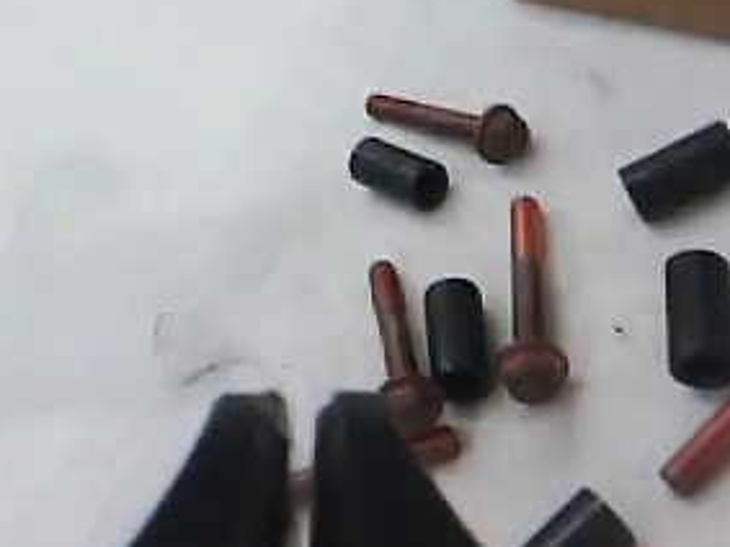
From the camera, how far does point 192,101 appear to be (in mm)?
538

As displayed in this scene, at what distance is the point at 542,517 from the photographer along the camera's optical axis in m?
0.349

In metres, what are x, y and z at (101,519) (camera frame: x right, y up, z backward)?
(-0.086, -0.080, -0.417)

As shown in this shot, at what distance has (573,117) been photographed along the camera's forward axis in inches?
17.04

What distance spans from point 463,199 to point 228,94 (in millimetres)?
144

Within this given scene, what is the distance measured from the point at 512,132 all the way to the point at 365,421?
0.323 m

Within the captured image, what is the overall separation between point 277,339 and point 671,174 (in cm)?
14.0

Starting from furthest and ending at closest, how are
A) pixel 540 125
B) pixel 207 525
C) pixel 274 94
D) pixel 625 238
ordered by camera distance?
pixel 274 94 > pixel 540 125 > pixel 625 238 > pixel 207 525

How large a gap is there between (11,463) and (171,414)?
0.218 feet

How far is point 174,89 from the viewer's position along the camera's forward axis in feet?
1.813

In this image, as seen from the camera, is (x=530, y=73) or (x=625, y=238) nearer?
(x=625, y=238)

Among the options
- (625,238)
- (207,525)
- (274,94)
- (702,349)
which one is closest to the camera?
(207,525)

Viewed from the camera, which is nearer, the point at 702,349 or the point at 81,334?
the point at 702,349

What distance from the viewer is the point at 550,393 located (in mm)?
366

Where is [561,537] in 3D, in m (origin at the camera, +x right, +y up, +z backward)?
(0.048, -0.064, -0.323)

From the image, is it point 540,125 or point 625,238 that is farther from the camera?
point 540,125

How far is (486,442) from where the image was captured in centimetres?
37.1

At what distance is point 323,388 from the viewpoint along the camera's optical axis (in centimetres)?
41.0

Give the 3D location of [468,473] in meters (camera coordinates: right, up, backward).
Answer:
(0.029, -0.056, -0.368)

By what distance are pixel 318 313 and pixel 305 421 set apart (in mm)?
42

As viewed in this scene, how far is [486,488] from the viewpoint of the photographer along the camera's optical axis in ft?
1.189

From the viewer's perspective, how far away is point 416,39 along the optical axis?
0.496 meters

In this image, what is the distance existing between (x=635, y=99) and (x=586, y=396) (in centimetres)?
11.3
